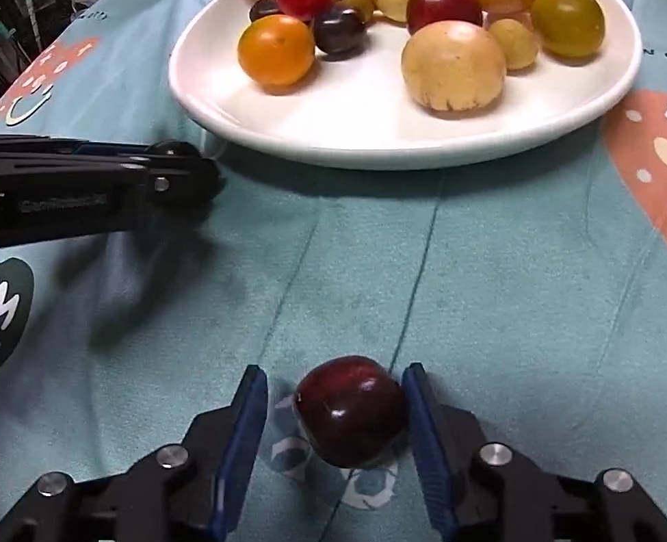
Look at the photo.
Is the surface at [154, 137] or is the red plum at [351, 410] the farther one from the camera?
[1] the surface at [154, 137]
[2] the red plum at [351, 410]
[1] the surface at [154, 137]
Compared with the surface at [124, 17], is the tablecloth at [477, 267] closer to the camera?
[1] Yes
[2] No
[1] Yes
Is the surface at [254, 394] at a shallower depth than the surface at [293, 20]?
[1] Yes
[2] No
[1] Yes
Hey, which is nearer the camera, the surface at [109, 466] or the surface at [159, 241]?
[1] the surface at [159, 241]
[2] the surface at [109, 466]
[2] the surface at [109, 466]
